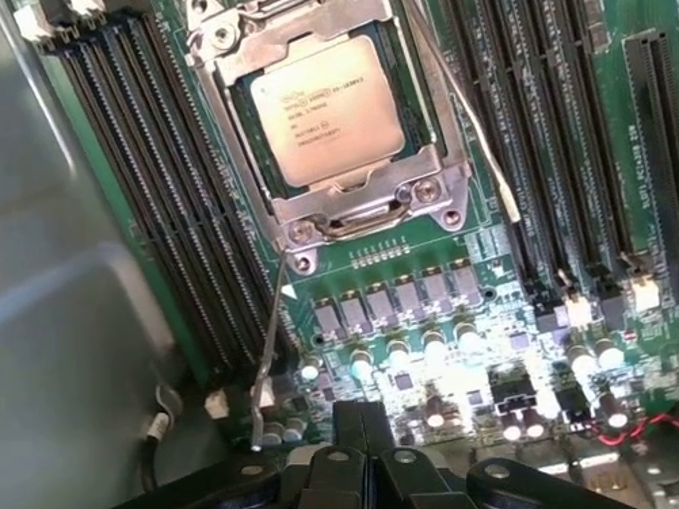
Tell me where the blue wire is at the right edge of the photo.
The wire at the right edge is red, not blue, and it's near the lower right corner.
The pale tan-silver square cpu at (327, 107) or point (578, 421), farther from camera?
Point (578, 421) is farther.
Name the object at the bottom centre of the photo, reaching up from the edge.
It is a black gripper, with its jaws pointing towards the circuit board.
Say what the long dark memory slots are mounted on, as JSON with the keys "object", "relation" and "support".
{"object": "memory slots", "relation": "on", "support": "green circuit board"}
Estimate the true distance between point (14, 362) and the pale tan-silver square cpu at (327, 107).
Straight line: 119 millimetres.
